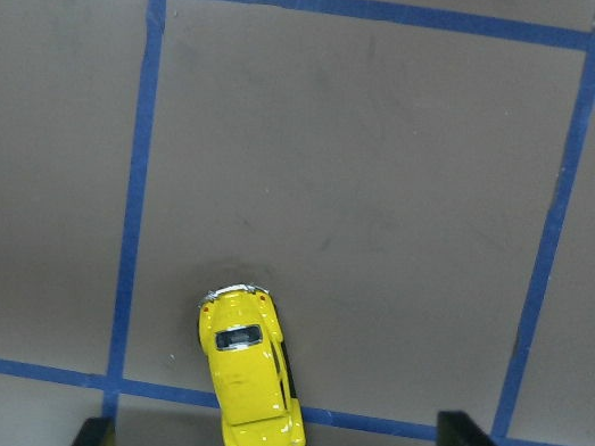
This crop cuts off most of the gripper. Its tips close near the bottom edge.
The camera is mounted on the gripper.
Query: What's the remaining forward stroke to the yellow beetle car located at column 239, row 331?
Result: approximately 13.1 centimetres
